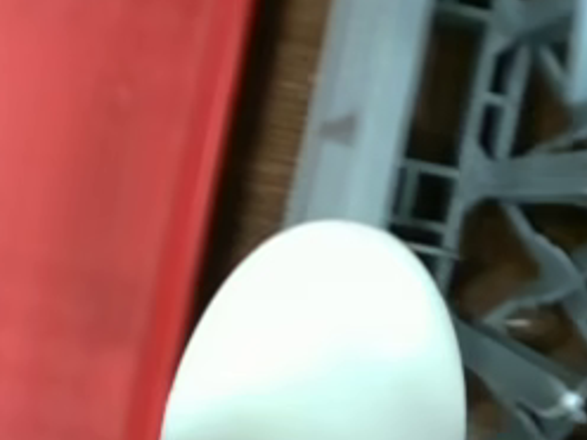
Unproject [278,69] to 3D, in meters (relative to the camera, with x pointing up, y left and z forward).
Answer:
(0.050, 0.005, 0.254)

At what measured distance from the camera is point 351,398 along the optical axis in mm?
92

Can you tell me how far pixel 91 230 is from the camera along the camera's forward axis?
9.98 inches

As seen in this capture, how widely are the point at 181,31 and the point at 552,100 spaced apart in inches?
4.87

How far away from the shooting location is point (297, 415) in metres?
0.091

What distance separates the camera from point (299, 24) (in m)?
0.255

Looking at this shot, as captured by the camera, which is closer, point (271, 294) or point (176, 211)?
point (271, 294)

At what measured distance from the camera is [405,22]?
0.157 metres

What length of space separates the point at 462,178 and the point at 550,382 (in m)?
0.081

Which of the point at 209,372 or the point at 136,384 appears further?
the point at 136,384

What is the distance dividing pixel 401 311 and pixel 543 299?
154 mm

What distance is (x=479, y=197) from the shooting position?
23.9 cm

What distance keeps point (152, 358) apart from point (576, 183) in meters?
0.145

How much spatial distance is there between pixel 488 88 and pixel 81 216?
0.454 ft

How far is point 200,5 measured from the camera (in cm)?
25.3

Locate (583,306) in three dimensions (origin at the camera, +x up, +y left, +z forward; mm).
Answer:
(-27, -92, 242)

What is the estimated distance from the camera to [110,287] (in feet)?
0.834

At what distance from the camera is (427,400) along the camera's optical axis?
0.302ft

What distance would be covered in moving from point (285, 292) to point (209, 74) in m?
0.169

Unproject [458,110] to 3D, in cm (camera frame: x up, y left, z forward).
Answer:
(3.6, -5.5, 25.4)

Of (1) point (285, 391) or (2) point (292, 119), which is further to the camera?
(2) point (292, 119)
